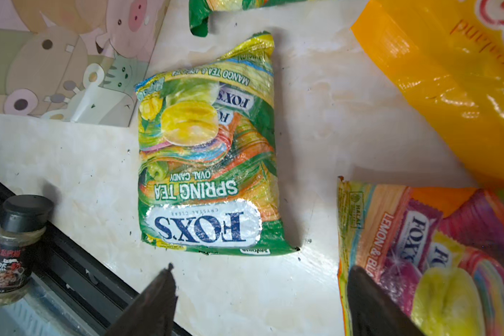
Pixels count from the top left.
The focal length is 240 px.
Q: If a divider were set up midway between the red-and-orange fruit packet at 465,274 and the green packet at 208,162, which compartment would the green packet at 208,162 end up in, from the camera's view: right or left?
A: Left
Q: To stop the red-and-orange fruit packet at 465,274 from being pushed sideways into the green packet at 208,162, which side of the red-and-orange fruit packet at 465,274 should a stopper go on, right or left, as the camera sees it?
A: Left
